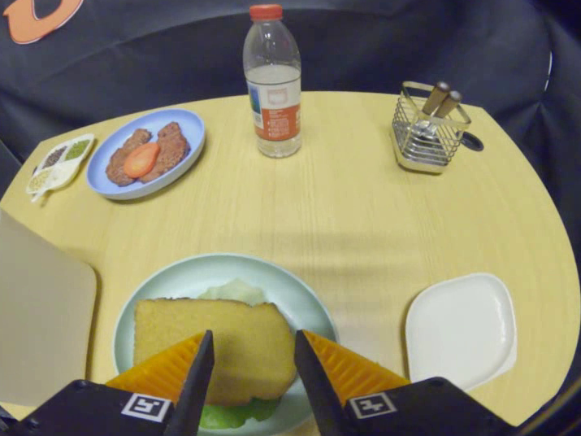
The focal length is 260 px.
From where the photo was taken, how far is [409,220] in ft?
0.927

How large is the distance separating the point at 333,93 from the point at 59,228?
0.560m

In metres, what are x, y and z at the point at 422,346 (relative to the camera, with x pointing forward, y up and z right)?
(0.191, -0.134, 0.127)

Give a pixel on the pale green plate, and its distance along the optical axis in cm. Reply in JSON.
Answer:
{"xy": [184, 274], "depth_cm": 23.0}

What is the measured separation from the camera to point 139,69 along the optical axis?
443mm

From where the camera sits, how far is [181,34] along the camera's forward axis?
1.276 feet

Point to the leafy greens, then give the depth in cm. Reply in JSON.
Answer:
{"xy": [237, 414], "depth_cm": 14.6}

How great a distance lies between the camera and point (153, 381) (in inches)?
2.96

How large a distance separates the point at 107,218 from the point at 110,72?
467 mm

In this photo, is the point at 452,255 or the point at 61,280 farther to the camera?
the point at 452,255

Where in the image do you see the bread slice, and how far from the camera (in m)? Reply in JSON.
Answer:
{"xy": [222, 346], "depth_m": 0.166}

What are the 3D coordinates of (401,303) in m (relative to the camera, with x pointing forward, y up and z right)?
(0.225, -0.093, 0.111)

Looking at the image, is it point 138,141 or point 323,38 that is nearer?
point 138,141

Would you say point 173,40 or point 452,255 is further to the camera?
point 173,40

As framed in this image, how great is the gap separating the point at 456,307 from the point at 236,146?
1.225 feet

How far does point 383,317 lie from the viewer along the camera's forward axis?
0.219m

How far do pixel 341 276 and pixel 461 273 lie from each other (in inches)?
5.56

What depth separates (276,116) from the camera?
28.3 cm

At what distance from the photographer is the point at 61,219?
0.974ft

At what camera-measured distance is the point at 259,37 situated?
198 mm
